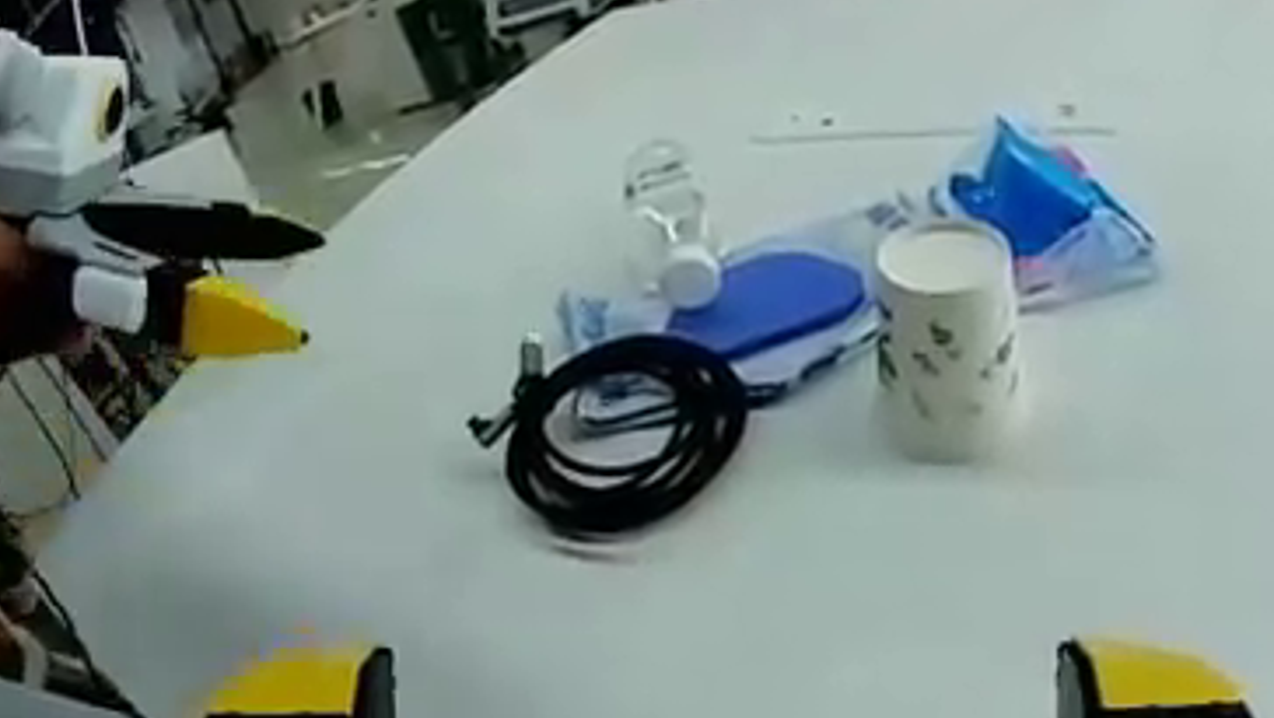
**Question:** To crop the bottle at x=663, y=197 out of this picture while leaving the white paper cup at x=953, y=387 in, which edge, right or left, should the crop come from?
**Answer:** Left

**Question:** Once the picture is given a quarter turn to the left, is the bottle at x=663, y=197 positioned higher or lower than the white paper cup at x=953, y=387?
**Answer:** Lower

